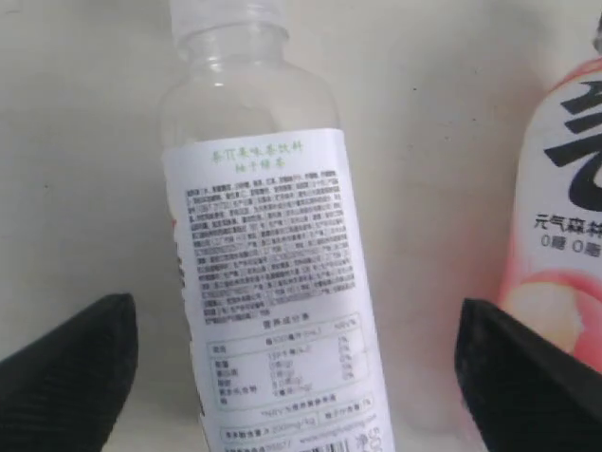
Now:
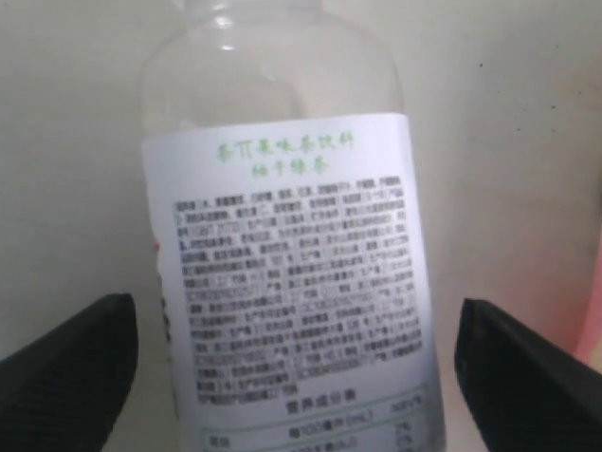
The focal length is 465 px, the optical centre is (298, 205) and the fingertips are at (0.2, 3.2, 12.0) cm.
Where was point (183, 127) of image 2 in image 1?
[189, 141]
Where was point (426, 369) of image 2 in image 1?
[358, 301]
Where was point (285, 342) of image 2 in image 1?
[261, 281]
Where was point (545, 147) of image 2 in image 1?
[468, 151]
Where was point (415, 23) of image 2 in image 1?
[360, 60]
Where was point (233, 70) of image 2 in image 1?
[224, 102]
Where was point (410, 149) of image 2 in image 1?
[344, 153]
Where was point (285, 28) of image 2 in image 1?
[261, 70]
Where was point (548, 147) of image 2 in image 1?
[470, 151]
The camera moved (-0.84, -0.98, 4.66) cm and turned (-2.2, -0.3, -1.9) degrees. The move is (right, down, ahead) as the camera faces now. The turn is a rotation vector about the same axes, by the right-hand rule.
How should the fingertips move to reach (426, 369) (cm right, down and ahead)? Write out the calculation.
Same point in image 1: (358, 301)
Lens distortion: small
With the camera's turn undone = (358, 301) rotated by (2.2, 0.3, 1.9) degrees = (357, 285)
Disparity in y = 285 − 369 = -84 px
Pixels from centre = 285 − 205 = 80 px
Depth = (focal length × move down − pixels from centre × move ahead) / disparity = (465 × (-0.98) − 80 × 4.66) / (-84) = (-455.7 − 372.8) / (-84) = -828.5 / (-84) = 9.9 cm
Right of the camera = (x − centre x) × depth / focal length = (426 − 298) × 9.9 / 465 = 2.7 cm
Down from the camera = (y − centre y) × depth / focal length = (369 − 205) × 9.9 / 465 = 3.5 cm
From the fingertips = (right, down, depth) − fingertips = (2.7, 3.5, 9.9) − (0.2, 3.2, 12.0) = (2.5, 0.3, -2.1) cm
Between the fingers? maybe
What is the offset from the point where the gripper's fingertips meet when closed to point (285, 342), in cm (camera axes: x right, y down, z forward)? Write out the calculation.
Same point in image 1: (261, 281)
Lens distortion: small
With the camera's turn undone = (261, 281) rotated by (2.2, 0.3, 1.9) degrees = (261, 262)
Disparity in y = 262 − 342 = -80 px
Pixels from centre = 262 − 205 = 57 px
Depth = (focal length × move down − pixels from centre × move ahead) / disparity = (465 × (-0.98) − 57 × 4.66) / (-80) = (-455.7 − 265.62) / (-80) = -721.32 / (-80) = 9.0 cm
Right of the camera = (x − centre x) × depth / focal length = (285 − 298) × 9.0 / 465 = -0.3 cm
Down from the camera = (y − centre y) × depth / focal length = (342 − 205) × 9.0 / 465 = 2.7 cm
From the fingertips = (right, down, depth) − fingertips = (-0.3, 2.7, 9.0) − (0.2, 3.2, 12.0) = (-0.5, -0.5, -3.0) cm
Between the fingers? maybe
